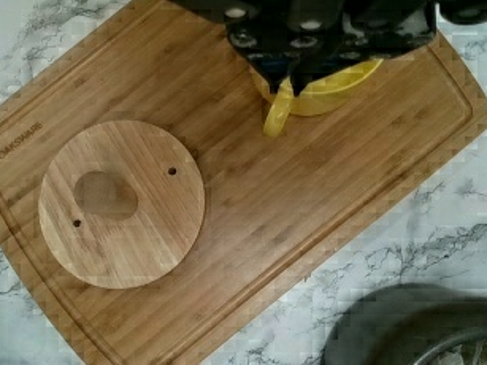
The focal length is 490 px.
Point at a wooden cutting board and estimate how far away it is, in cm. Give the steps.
Position in the image: (299, 215)
Edge pixels: (114, 14), (316, 265)
Size in pixels = √((316 - 114)² + (265 - 14)²) = 322 px
Physical size ≈ 29.6 cm
Distance from the camera = focal length · physical size / size in pixels = 490 · 29.6 / 322 = 45.0 cm
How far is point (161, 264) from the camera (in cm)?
39.8
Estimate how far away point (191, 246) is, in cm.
39.8
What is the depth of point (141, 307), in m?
0.418
